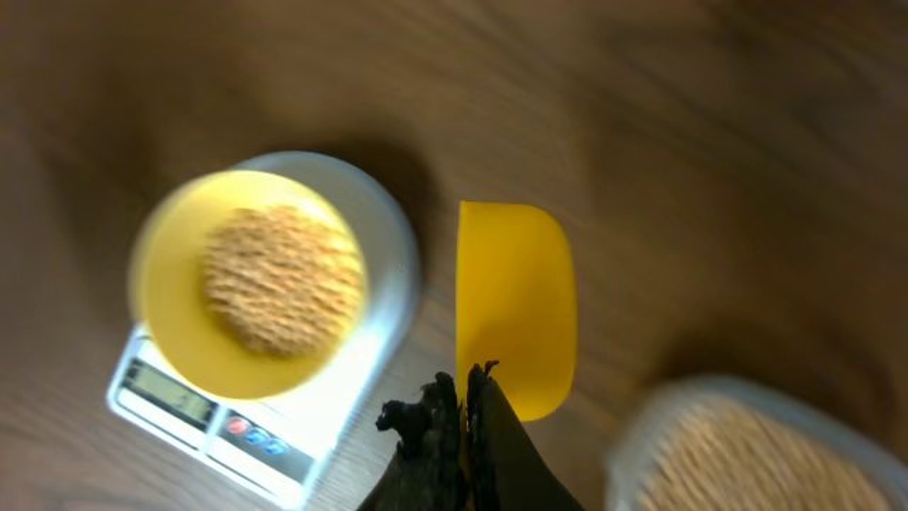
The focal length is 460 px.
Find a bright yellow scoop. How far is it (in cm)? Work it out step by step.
Pixel: (515, 264)
Opposite edges: (457, 310), (575, 310)
Span in pixels = 575 - 457 = 118 px
Physical span ≈ 3.1 cm
Depth = focal length × physical span / span in pixels = 460 × 3.1 / 118 = 12.1 cm
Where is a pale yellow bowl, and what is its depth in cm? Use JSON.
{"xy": [234, 374], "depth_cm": 25.5}
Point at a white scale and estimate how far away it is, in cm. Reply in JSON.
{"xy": [266, 440], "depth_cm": 30.3}
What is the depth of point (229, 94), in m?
0.319
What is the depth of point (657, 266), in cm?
31.0
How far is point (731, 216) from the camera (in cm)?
30.7
